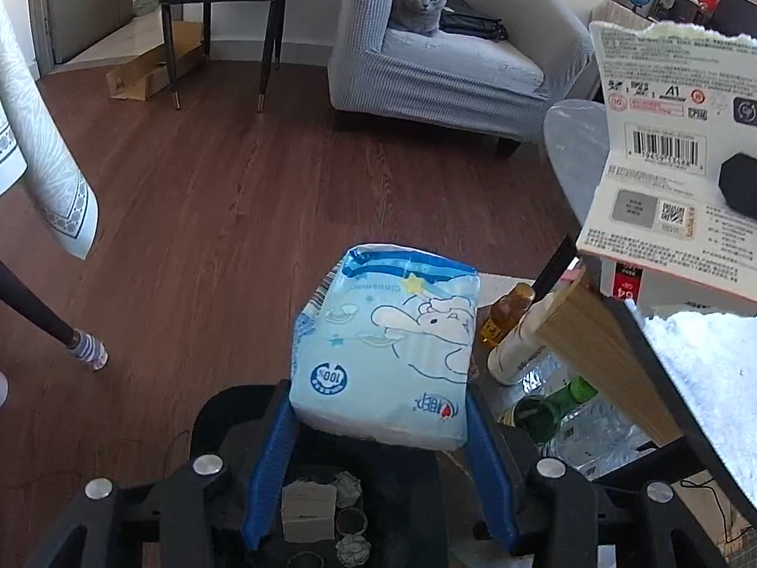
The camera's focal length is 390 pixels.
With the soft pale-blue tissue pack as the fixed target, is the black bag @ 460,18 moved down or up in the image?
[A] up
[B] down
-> B
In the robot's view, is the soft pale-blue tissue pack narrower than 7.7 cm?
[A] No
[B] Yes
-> B
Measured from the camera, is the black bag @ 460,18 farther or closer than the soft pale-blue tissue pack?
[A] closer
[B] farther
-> B
